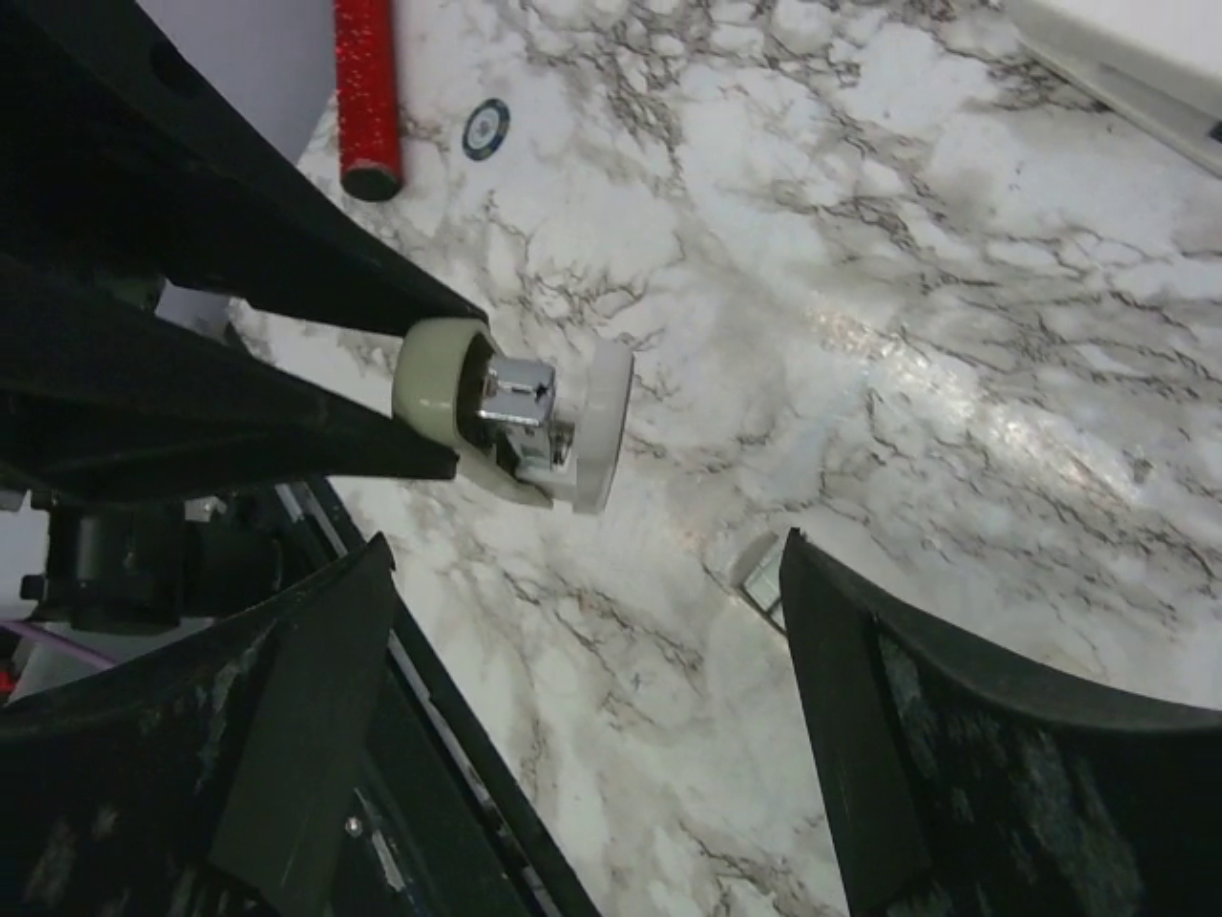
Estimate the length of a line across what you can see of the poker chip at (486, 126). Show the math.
Actual size ≈ 3.7 cm
Endpoints: (472, 157), (499, 102)
Size in the image = √((499 - 472)² + (157 - 102)²) = 61 px
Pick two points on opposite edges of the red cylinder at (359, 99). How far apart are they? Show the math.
Actual size ≈ 3.8 cm
Endpoints: (339, 101), (396, 98)
Size in the image = √((396 - 339)² + (101 - 98)²) = 57 px
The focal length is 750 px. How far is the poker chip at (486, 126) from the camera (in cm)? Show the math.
Distance from the camera = focal length × actual size / size in the image = 750 × 3.7 / 61 = 45.5 cm
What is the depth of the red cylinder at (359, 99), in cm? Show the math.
Distance from the camera = focal length × actual size / size in the image = 750 × 3.8 / 57 = 50.0 cm
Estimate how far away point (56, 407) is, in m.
0.142
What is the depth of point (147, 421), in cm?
14.3
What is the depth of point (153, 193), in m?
0.142
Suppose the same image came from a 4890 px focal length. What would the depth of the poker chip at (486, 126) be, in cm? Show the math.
Distance from the camera = focal length × actual size / size in the image = 4890 × 3.7 / 61 = 296.6 cm
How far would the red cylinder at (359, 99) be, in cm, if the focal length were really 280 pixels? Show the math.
Distance from the camera = focal length × actual size / size in the image = 280 × 3.8 / 57 = 18.7 cm
